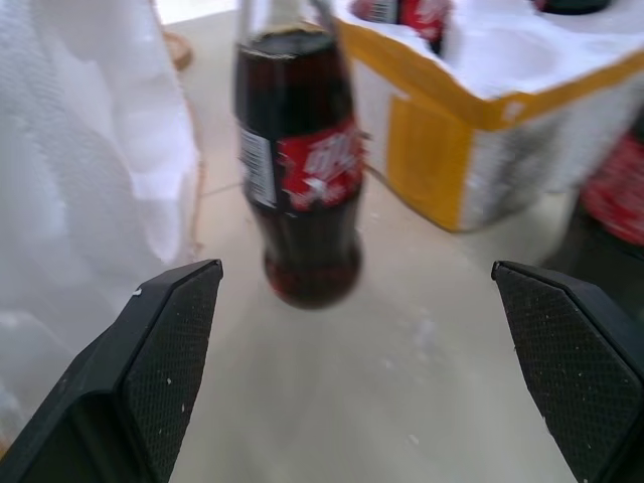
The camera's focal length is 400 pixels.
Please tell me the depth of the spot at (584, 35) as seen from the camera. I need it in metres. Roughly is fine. Depth: 0.22 metres.
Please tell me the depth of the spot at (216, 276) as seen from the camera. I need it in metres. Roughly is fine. Depth: 0.10 metres.
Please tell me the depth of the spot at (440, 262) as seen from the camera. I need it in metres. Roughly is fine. Depth: 0.24 metres.
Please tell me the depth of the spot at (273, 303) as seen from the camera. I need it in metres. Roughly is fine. Depth: 0.23 metres.
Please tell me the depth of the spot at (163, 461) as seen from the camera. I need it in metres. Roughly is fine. Depth: 0.07 metres.
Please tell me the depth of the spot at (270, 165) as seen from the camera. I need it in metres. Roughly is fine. Depth: 0.17 metres.
